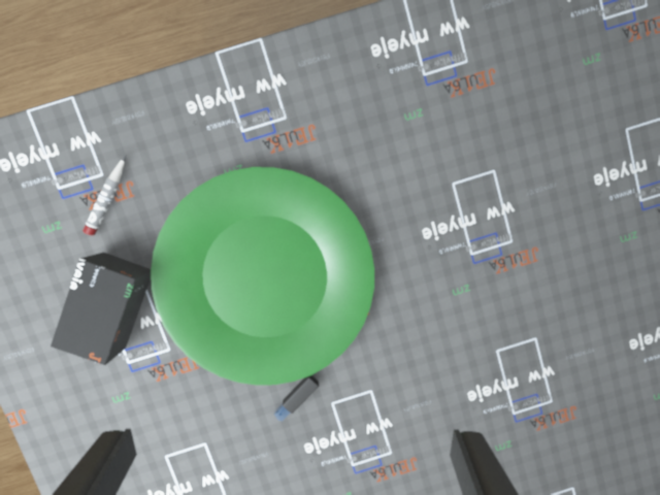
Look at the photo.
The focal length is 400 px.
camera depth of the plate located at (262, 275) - 41.5 cm.
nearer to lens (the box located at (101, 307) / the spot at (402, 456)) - The box located at (101, 307).
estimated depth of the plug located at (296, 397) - 42.3 cm.
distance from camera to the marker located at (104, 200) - 39.1 cm.
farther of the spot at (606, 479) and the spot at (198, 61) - The spot at (606, 479).
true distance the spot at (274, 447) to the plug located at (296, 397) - 7.0 cm.
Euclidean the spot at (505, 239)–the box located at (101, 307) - 40.5 cm.
